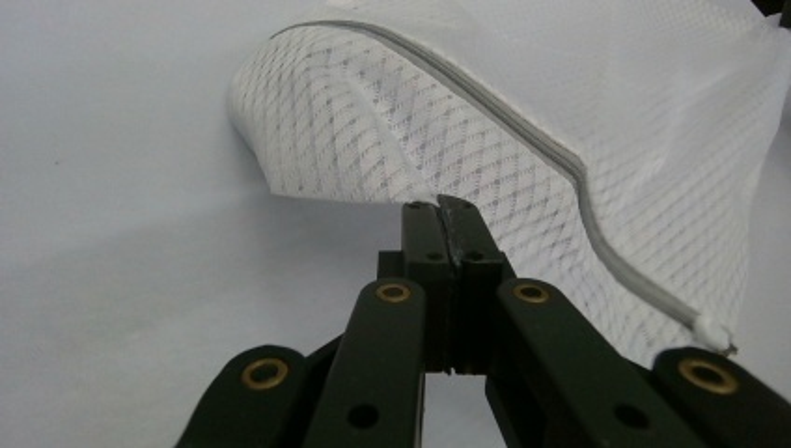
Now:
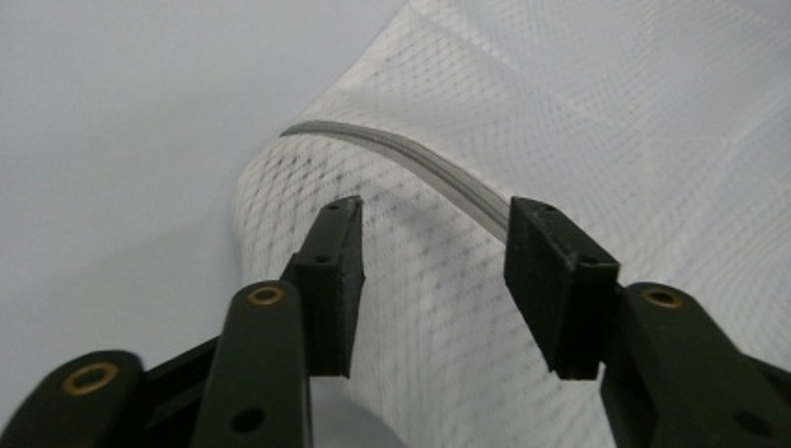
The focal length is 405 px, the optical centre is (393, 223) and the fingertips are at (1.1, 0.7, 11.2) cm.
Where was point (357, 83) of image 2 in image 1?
[341, 6]
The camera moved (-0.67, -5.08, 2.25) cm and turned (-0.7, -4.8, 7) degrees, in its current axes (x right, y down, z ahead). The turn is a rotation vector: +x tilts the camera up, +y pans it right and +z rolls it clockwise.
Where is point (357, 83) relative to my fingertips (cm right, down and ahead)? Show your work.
In image 1: (341, 6)
Lens distortion: small
With the camera's turn undone = (341, 6) rotated by (0.7, 4.8, -7) degrees = (349, 8)
Parallax in y = 8 - 83 = -75 px
Pixels from centre = 8 - 223 = -215 px
Depth = (focal length * move down - pixels from centre * move ahead) / parallax = (405 * (-5.08) - (-215) * 2.25) / (-75) = (-2057.4 - (-483.75)) / (-75) = -1573.65 / (-75) = 21.0 cm
Right of the camera = (x - centre x) * depth / focal length = (357 - 393) * 21.0 / 405 = -1.9 cm
Down from the camera = (y - centre y) * depth / focal length = (83 - 223) * 21.0 / 405 = -7.3 cm
From the fingertips = (right, down, depth) - fingertips = (-1.9, -7.3, 21.0) - (1.1, 0.7, 11.2) = (-3.0, -8.0, 9.8) cm
Is that point where the fingertips would close? no
